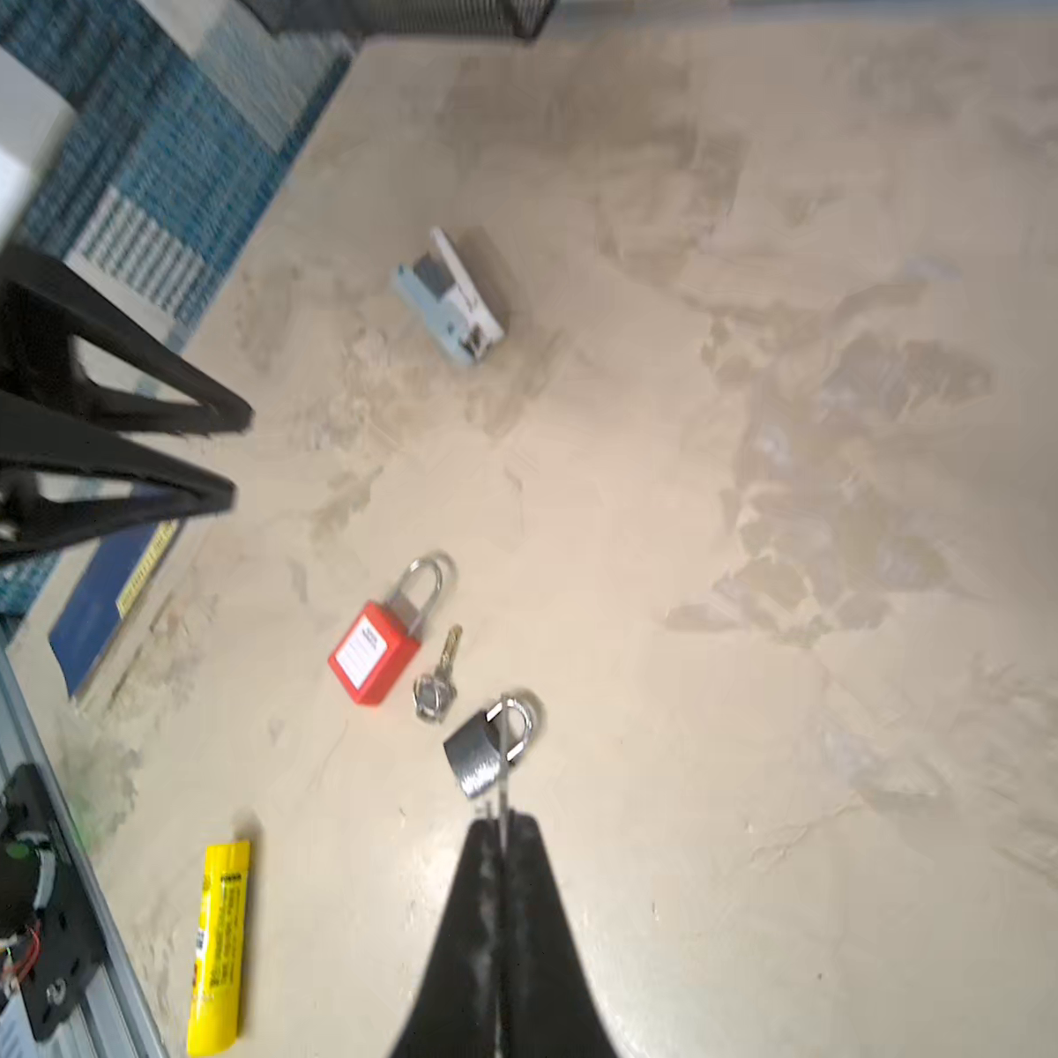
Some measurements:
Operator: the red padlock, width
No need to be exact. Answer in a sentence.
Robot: Side to side, the width of the red padlock is about 4 cm.
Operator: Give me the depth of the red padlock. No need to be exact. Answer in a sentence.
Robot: The red padlock lies at roughly 35 cm from the camera.
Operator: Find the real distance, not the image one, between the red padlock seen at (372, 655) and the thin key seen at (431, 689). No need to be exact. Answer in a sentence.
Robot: The real-world distance between the red padlock seen at (372, 655) and the thin key seen at (431, 689) is approximately 4 cm.
